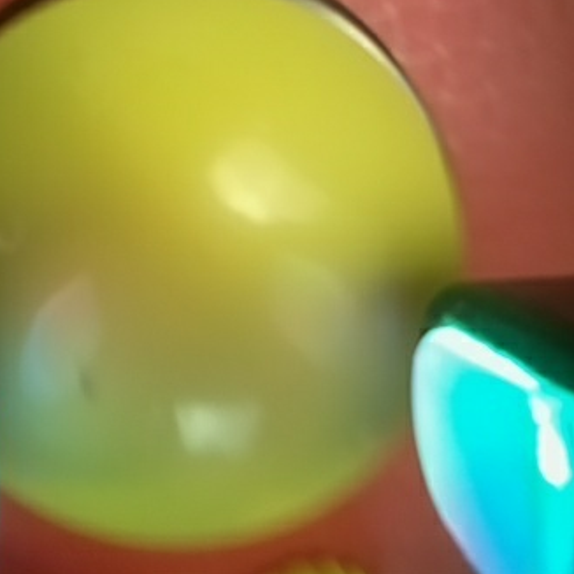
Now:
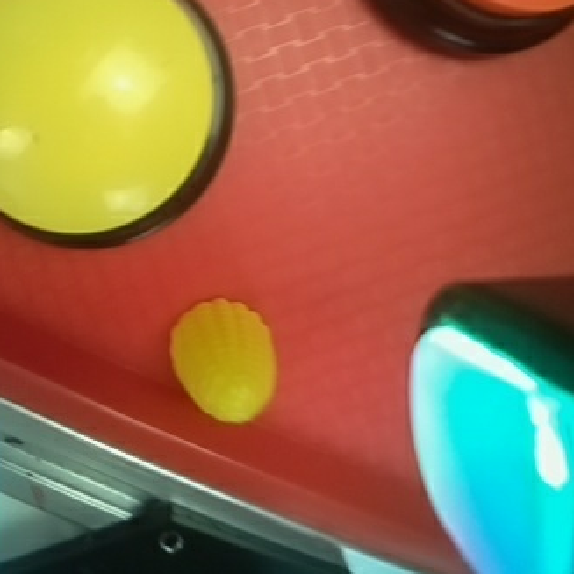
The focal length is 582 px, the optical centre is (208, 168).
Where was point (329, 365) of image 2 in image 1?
out of view
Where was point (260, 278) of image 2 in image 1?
[393, 527]
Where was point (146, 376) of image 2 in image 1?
out of view
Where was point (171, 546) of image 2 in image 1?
out of view
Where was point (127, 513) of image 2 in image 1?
out of view
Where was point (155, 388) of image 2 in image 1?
out of view
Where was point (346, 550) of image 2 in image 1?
out of view
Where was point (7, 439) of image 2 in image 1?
out of view
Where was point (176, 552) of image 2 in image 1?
out of view
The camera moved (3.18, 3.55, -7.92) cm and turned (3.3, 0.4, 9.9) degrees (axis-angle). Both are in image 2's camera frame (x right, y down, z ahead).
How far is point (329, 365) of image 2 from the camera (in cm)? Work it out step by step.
In image 1: out of view, so can't triangulate
Depth by eye ≈ 19.1 cm
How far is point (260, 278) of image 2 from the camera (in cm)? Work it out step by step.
In image 1: (393, 527)
Lens distortion: too large to triangulate
Depth by eye ≈ 18.7 cm
